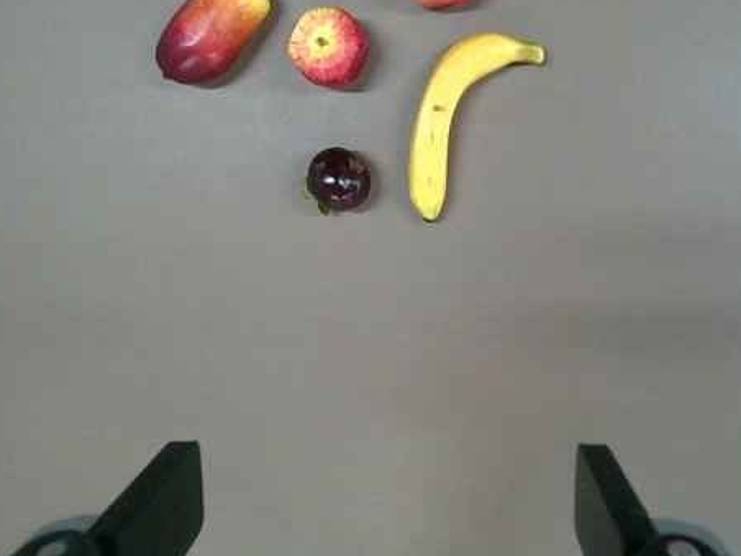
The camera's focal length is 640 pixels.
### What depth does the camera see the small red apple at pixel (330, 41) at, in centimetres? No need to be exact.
55 cm.

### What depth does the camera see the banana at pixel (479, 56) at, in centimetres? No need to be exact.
58 cm.

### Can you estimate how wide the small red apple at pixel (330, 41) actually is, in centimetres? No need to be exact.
7 cm.

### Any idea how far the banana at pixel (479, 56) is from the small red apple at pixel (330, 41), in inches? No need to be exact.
5 in.

